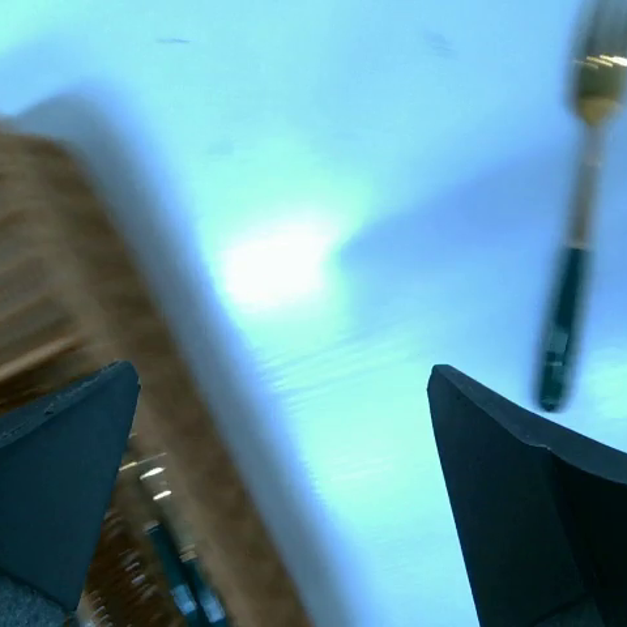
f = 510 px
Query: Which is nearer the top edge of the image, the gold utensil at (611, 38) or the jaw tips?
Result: the gold utensil at (611, 38)
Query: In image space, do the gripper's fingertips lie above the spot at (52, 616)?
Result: yes
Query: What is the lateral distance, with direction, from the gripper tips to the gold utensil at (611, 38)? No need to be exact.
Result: right by 0.14 metres
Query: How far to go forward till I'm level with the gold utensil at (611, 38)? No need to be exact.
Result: 0.15 metres
